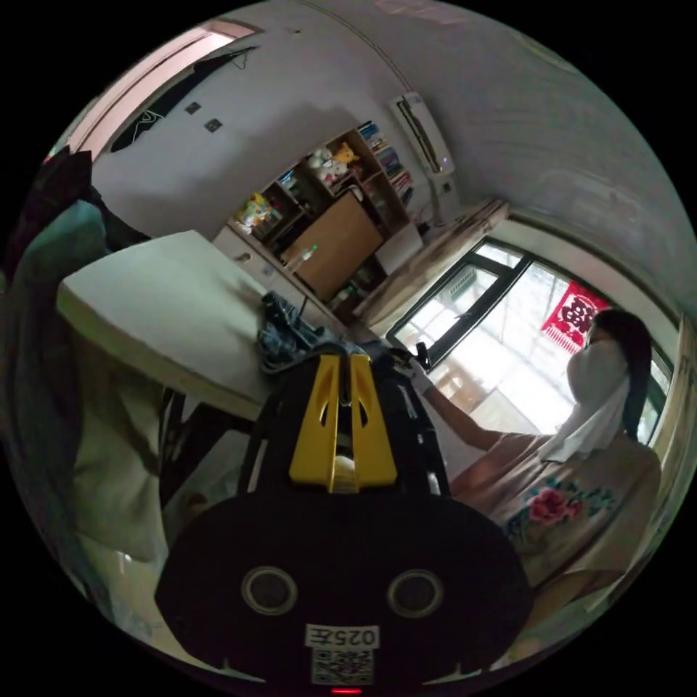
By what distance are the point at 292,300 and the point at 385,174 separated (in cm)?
159.4

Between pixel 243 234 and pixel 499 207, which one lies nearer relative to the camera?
pixel 243 234

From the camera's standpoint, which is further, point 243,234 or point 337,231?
point 337,231

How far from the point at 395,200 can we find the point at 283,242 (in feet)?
4.205

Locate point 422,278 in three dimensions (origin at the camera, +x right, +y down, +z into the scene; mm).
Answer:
(685, -763, 1851)

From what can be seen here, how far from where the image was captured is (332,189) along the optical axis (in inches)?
59.49

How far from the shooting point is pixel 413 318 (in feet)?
8.057

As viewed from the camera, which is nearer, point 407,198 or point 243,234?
point 243,234

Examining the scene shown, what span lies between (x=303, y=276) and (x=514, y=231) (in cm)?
264.7

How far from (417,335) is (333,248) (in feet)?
4.438

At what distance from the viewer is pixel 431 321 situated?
91.01 inches

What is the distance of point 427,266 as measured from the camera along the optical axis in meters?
1.877

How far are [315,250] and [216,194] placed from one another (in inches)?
45.90

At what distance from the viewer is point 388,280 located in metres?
2.083

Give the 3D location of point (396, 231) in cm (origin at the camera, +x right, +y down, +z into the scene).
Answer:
(47.3, -137.3, 198.2)

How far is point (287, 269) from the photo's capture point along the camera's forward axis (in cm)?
155.6

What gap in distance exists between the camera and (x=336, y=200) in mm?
1568

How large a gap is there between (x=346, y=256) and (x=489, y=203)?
6.531 ft

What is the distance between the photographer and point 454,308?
2221 millimetres

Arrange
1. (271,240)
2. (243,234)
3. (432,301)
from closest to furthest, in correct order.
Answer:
(243,234) → (271,240) → (432,301)

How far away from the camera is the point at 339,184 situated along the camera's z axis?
1512mm

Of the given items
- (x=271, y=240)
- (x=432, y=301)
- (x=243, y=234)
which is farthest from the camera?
(x=432, y=301)

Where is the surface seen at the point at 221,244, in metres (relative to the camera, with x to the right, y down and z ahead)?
(-0.905, -0.767, 1.100)
